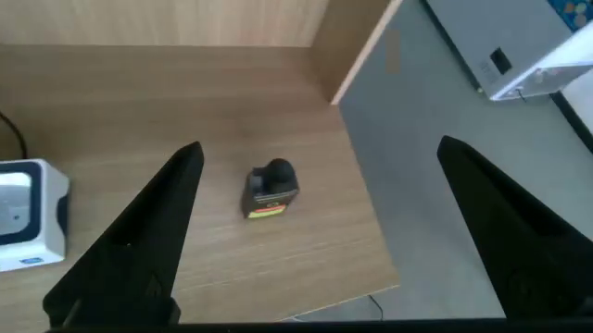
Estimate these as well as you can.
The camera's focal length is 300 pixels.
Q: How far back from the lens is the spot at 23,186?
A: 0.361 metres
Q: How far off is the spot at 69,202 from whoever took this picture?
A: 0.390 metres
Q: Distance, the spot at 23,186 to the spot at 69,202?
A: 0.050 metres
Q: Tell me the distance from the viewpoint to the spot at 63,170.
A: 0.402 metres
